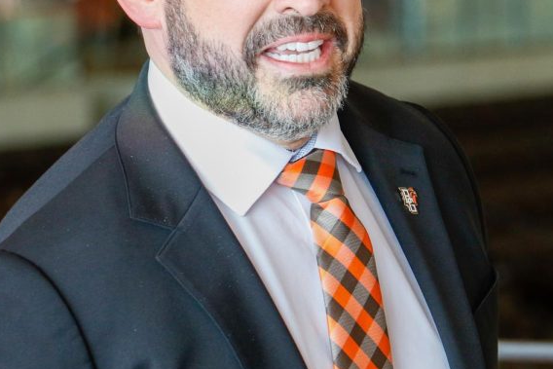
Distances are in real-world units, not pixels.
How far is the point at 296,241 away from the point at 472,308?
195 mm

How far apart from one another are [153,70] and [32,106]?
721 centimetres

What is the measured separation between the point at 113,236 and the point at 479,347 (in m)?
0.35

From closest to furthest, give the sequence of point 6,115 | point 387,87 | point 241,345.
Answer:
point 241,345
point 6,115
point 387,87

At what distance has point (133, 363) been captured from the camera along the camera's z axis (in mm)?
1192

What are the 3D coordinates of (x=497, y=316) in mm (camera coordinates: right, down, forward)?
(203, 122, 1496)

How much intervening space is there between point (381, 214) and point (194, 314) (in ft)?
0.89

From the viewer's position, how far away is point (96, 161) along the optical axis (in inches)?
51.6

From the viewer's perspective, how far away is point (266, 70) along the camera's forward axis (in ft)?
4.16

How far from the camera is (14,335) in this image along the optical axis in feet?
3.88

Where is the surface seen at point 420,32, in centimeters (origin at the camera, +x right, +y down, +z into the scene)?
(95, -100, 1066)

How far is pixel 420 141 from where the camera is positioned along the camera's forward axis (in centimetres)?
149

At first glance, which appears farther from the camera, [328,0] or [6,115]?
[6,115]

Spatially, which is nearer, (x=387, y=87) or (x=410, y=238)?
(x=410, y=238)

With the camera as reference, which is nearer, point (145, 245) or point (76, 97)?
point (145, 245)

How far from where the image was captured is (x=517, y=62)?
36.4 feet

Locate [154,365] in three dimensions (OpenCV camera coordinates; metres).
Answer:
(-0.09, 0.13, 1.19)

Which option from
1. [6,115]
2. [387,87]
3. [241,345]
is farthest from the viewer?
[387,87]

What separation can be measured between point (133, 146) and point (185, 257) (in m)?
0.13

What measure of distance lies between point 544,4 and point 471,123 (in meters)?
1.71

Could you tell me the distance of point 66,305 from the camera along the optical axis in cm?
119

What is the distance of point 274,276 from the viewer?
4.31 feet

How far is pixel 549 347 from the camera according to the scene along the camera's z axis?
108 inches
